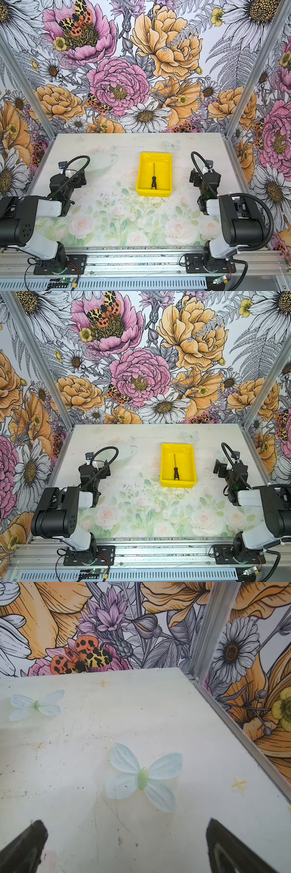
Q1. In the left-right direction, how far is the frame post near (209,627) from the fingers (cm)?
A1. Approximately 20.1 centimetres to the right.

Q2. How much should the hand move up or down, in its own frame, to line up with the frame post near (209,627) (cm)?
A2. 12.5 centimetres up in the wrist view.

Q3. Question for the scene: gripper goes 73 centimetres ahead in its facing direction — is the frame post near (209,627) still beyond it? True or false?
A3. False

